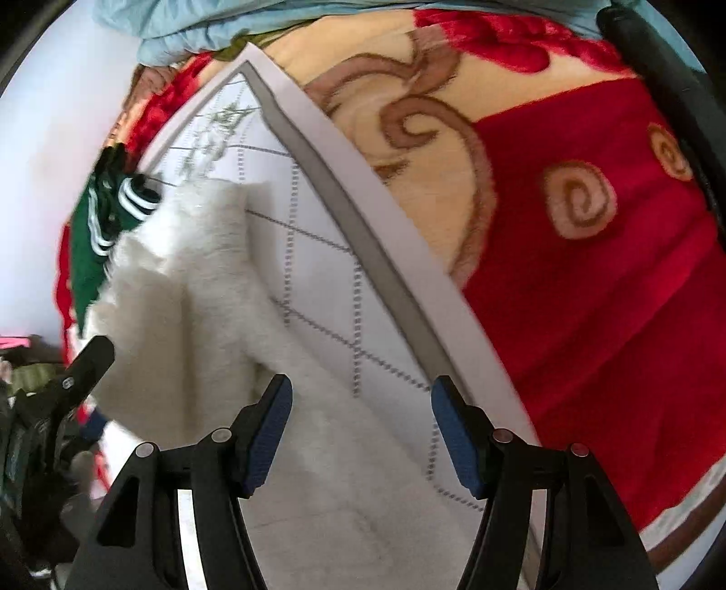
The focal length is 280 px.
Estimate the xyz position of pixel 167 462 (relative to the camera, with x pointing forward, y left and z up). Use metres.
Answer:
(0.055, 0.054, -0.043)

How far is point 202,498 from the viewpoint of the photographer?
0.043m

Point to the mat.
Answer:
(327, 218)

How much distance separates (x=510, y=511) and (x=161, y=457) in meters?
0.090

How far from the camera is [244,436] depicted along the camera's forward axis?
6.8cm

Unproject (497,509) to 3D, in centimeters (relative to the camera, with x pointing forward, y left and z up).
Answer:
(4.2, -2.9, -4.3)

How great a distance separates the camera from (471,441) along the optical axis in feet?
0.216

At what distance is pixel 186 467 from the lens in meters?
0.055

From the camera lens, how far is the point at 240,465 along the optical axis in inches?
2.31

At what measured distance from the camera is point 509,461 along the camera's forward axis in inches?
2.20

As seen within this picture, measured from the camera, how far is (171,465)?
5.4cm

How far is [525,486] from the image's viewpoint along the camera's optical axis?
4.7 centimetres
